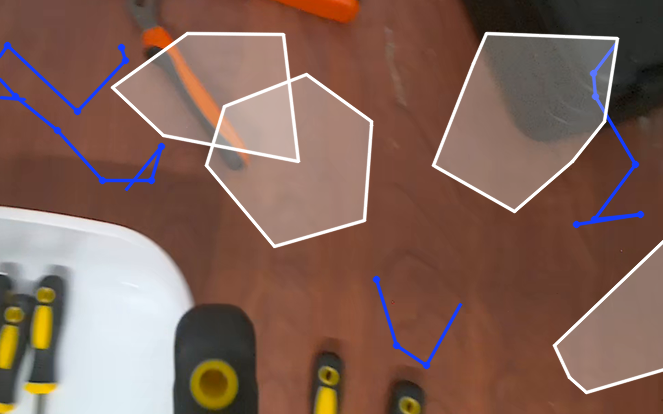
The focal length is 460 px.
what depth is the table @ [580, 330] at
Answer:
28.4 cm.
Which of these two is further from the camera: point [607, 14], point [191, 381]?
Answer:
Point [607, 14].
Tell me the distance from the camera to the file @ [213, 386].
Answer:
8.2 cm.
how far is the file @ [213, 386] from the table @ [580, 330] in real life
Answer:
25.5 cm.
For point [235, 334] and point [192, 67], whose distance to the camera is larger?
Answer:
Point [192, 67].
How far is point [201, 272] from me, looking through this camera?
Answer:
26.4 cm.
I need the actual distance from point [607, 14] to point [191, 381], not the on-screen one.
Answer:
27.1 cm.
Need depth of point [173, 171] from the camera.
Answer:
28.1 cm.
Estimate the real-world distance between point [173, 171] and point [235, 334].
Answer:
21.9 cm.
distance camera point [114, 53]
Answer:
30.3 cm.
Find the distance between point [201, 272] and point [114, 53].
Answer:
16.0 cm.
